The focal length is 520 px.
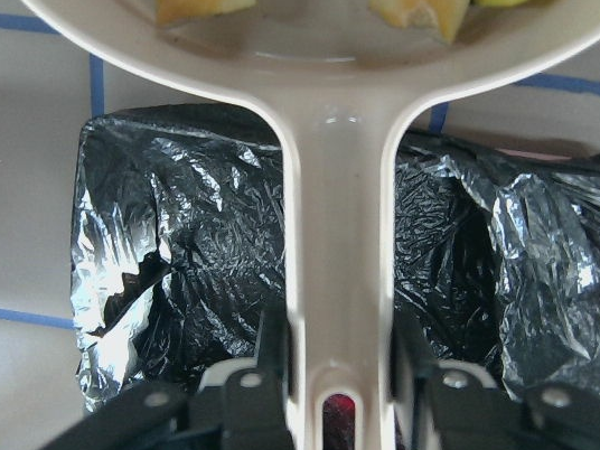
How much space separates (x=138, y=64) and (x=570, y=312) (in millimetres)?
276

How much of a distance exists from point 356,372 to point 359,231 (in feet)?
0.130

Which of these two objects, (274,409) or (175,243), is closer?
(274,409)

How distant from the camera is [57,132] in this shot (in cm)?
39.2

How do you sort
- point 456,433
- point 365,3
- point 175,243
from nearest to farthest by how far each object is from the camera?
point 456,433 < point 365,3 < point 175,243

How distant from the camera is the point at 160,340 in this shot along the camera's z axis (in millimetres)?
346

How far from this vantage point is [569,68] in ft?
1.098

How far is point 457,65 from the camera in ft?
0.508

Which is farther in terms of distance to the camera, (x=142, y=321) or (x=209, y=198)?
(x=142, y=321)

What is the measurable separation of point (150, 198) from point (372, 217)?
0.213 m

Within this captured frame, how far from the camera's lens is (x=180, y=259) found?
0.330 meters

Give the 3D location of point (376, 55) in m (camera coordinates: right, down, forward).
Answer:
(0.026, -0.057, 0.174)

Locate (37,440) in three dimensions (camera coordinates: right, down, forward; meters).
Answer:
(-0.236, 0.194, 0.462)

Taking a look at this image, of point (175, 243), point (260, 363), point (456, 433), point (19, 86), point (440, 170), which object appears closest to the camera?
point (456, 433)

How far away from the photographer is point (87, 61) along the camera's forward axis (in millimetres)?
374

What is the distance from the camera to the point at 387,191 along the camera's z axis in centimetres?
14.1

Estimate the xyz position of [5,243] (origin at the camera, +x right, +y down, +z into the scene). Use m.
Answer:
(-0.242, 0.015, 0.425)

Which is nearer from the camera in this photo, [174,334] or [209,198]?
[209,198]

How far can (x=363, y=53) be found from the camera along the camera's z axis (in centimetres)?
17.5

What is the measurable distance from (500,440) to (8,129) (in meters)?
0.417

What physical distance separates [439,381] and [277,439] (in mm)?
40

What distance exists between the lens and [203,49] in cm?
17.5

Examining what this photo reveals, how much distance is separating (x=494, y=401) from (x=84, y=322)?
302 mm
